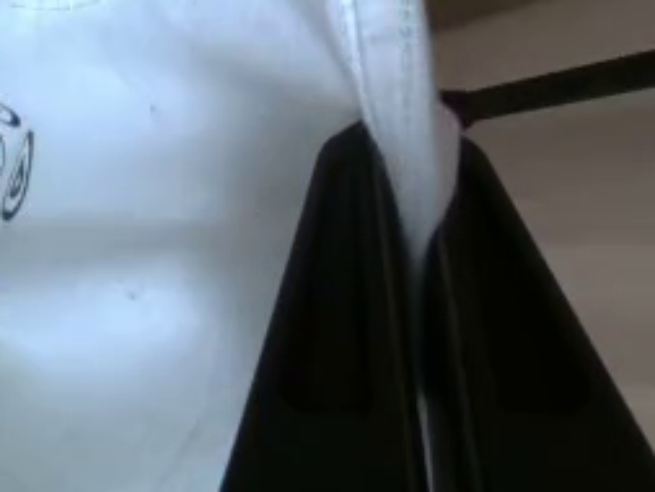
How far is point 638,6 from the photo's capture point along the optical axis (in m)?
0.68

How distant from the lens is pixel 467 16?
2.747ft

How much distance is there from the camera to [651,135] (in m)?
0.73

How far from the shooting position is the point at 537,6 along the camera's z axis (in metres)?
0.76

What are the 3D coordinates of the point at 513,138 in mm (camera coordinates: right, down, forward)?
(196, -113, 860)

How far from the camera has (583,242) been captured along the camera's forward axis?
860 millimetres

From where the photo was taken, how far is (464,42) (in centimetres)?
85.7

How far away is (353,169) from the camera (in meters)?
0.10

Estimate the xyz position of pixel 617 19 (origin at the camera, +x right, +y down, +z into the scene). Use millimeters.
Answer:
(252, -196, 701)

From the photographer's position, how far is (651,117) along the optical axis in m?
0.72

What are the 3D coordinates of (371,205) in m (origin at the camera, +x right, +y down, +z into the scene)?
(0.006, -0.005, 0.104)

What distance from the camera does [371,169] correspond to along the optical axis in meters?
0.10
